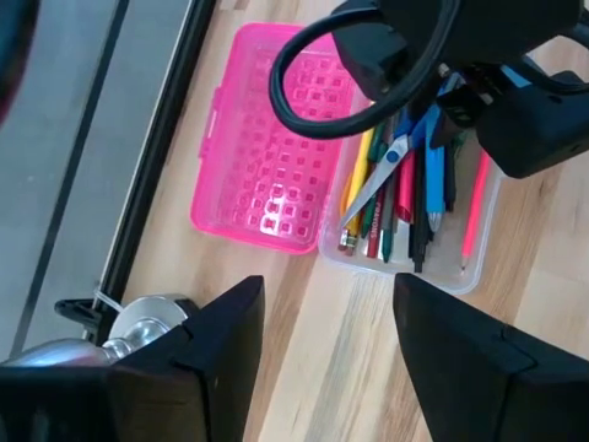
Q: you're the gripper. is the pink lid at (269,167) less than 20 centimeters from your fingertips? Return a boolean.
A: false
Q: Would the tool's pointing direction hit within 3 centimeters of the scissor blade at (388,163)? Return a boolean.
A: false
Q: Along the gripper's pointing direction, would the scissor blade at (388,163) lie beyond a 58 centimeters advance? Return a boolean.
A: false
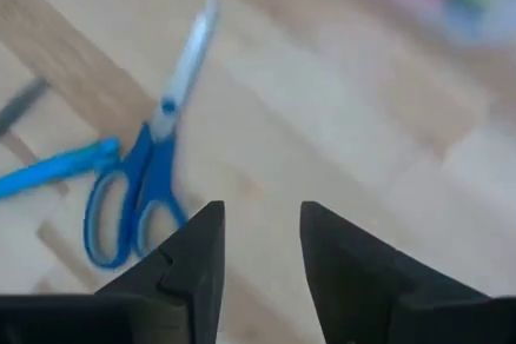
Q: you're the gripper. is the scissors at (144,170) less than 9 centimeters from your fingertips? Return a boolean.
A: false
